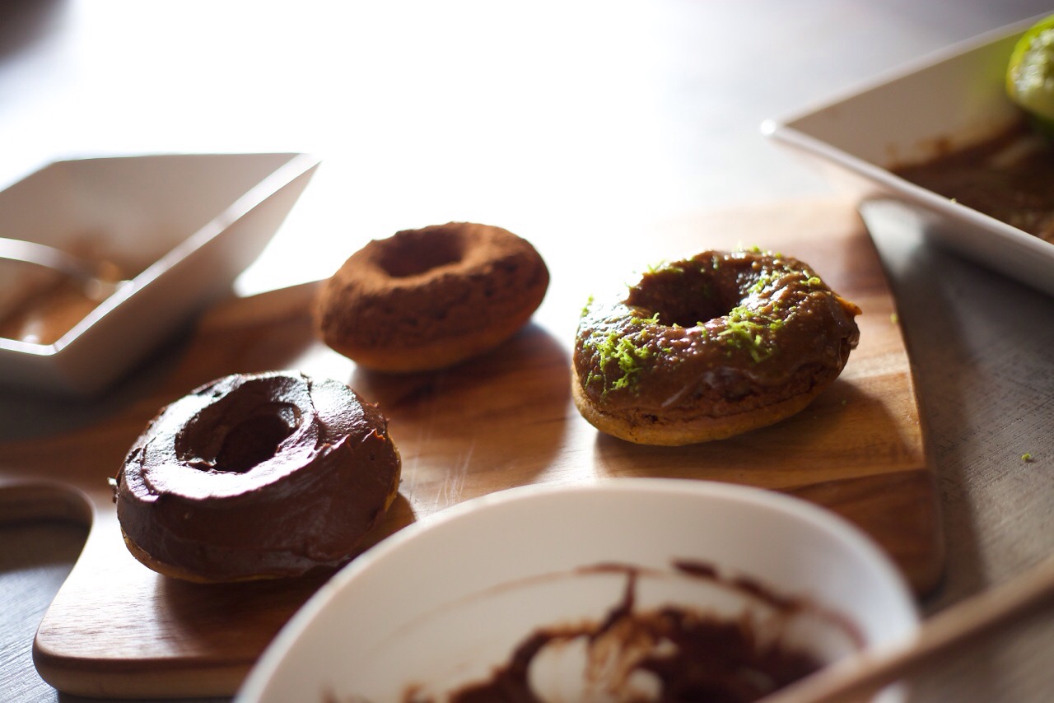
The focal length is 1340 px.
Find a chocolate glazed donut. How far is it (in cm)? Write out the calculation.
Position in the image: (256, 480)
Endpoints: (117, 511), (395, 448)
Size in pixels = √((395 - 117)² + (511 - 448)²) = 285 px
Physical size ≈ 7.8 cm
Distance = focal length × physical size / size in pixels = 1340 × 7.8 / 285 = 36.7 cm
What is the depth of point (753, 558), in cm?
28.1
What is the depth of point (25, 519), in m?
0.43
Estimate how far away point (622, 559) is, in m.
0.29
